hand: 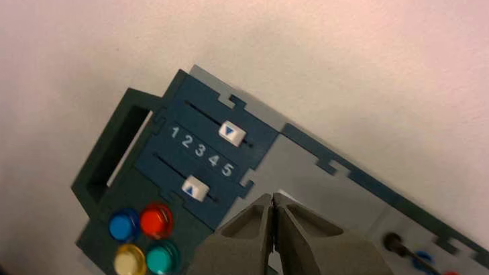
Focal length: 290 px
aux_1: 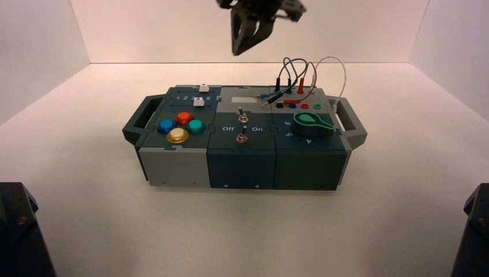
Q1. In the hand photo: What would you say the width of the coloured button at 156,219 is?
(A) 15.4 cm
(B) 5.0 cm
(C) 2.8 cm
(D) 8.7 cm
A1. (C)

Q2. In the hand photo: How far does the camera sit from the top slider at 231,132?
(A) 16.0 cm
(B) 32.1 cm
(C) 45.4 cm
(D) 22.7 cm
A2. (D)

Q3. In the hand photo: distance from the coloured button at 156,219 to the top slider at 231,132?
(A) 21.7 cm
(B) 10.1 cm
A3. (B)

